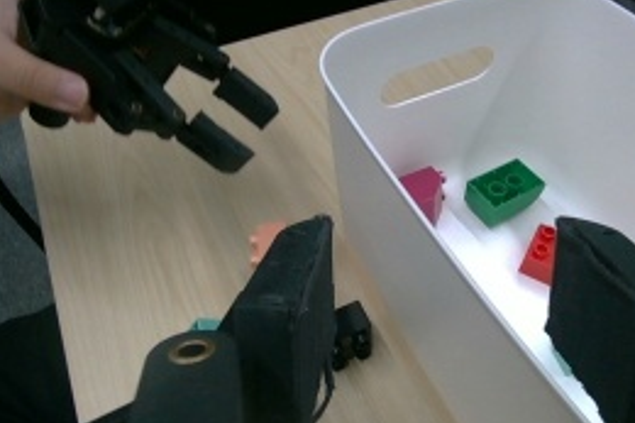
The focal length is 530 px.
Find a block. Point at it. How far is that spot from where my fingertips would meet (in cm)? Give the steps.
Where the fingertips would meet: at (439, 252), depth ≈ 11.2 cm
Block: at (504, 191), depth ≈ 37.3 cm
Ahead = object depth − fingertip depth = 37.3 − 11.2 = 26.1 cm
Right of the fingertips ≈ 6.6 cm
Down from the fingertips ≈ -2.7 cm
Straight-line distance = √(ahead² + right² + down²) = √(26.1² + 6.6² + (-2.7)²) = 27.1 cm
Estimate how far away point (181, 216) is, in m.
0.387
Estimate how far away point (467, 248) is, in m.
0.371
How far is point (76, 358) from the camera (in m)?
0.317
